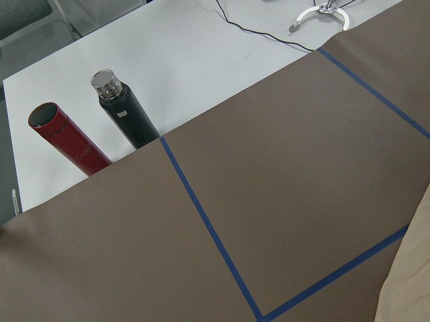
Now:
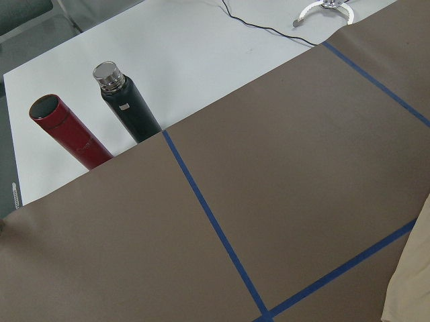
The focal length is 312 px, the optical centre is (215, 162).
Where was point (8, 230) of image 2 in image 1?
[8, 236]
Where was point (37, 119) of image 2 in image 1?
[36, 127]
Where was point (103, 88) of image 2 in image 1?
[101, 96]
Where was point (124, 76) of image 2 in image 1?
[122, 84]
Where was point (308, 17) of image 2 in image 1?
[304, 23]
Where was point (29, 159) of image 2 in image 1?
[28, 165]
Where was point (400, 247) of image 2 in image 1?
[393, 252]
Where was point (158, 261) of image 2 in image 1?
[155, 267]
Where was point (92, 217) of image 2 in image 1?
[90, 223]
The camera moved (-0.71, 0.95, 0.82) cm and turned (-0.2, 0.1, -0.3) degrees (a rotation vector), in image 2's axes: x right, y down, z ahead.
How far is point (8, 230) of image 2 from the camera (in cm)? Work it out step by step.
In image 1: (8, 236)
Lens distortion: small
Without the rotation = (8, 236) rotated by (0.2, -0.1, 0.3) degrees = (7, 234)
Disparity in y = 234 - 230 = 4 px, too small to triangulate
Depth by eye ≈ 60.8 cm
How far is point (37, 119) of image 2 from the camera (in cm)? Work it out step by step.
In image 1: (36, 127)
Lens distortion: small
Without the rotation = (36, 127) rotated by (0.2, -0.1, 0.3) degrees = (35, 125)
Disparity in y = 125 - 119 = 6 px, too small to triangulate
Depth by eye ≈ 57.5 cm
